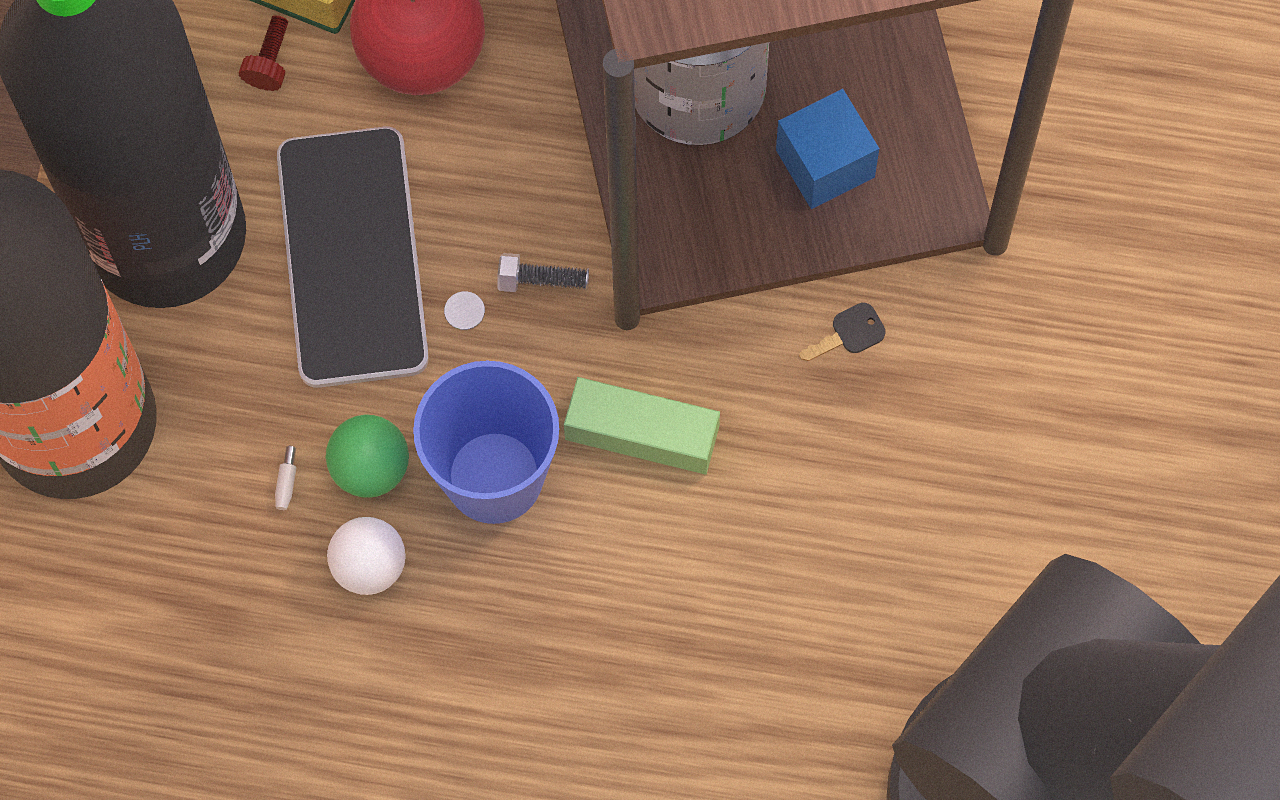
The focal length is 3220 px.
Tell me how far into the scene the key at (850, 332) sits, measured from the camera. Roughly 170 cm.
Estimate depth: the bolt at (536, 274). About 170 cm from the camera.
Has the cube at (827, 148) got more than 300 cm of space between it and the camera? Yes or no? no
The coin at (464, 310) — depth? About 171 cm.
